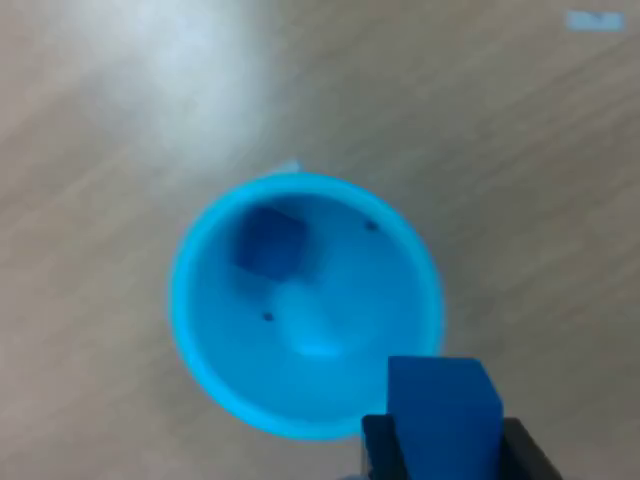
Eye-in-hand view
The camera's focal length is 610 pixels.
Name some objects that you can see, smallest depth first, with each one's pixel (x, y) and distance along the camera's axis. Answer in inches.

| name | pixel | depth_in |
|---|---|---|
| blue tape piece | [576, 20] | 10.5 |
| blue bowl | [304, 352] | 11.5 |

